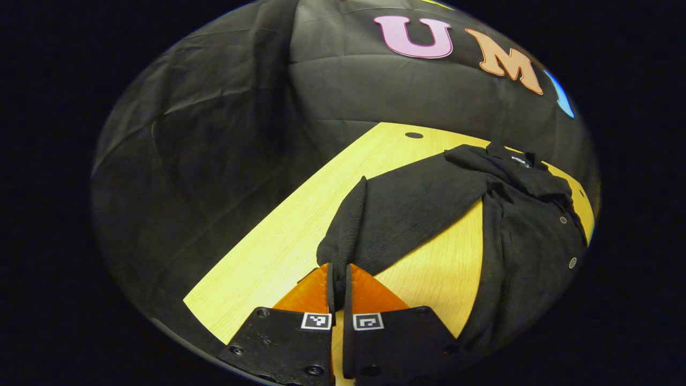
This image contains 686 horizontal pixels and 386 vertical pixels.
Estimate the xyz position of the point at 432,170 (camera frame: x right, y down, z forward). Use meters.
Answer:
(0.147, -0.046, 0.248)

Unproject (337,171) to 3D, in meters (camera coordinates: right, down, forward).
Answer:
(-0.009, -0.041, 0.266)

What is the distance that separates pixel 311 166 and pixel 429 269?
0.726 m

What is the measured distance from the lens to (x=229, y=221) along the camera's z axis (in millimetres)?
425

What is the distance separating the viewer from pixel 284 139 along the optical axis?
614 millimetres

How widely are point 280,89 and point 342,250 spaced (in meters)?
0.697

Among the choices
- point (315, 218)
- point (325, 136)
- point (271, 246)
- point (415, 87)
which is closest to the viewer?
point (271, 246)

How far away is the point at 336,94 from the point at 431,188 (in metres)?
0.584

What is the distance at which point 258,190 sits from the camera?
52.7cm

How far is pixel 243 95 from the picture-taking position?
0.384 meters

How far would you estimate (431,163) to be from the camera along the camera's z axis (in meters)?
0.266

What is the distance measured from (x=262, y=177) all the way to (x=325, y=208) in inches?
17.23

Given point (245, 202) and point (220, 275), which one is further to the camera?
point (245, 202)

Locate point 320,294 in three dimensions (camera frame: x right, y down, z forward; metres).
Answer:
(-0.013, 0.069, 0.087)

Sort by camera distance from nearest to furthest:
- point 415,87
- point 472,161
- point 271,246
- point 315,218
point 271,246, point 315,218, point 472,161, point 415,87

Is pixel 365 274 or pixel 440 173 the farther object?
pixel 440 173

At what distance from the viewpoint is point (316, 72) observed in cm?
51.7

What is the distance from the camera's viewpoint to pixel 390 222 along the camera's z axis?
0.170 m

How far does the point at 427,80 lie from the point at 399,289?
0.679 m

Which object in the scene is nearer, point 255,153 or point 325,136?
point 255,153

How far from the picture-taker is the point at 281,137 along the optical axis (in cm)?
59.0

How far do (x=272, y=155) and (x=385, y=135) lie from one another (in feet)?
1.315

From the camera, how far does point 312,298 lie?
0.081 meters
